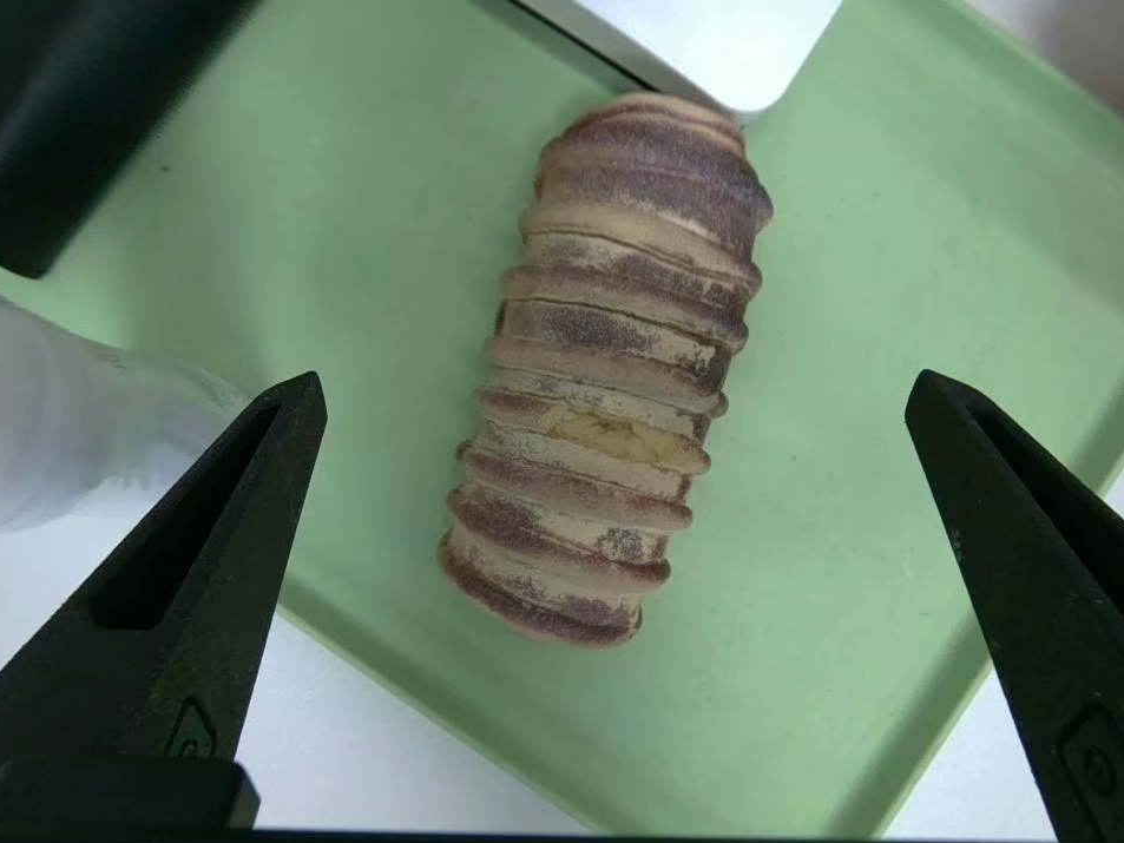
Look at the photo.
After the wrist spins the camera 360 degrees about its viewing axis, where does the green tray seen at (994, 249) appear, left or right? Right.
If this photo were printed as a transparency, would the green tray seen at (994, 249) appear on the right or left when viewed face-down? Left.
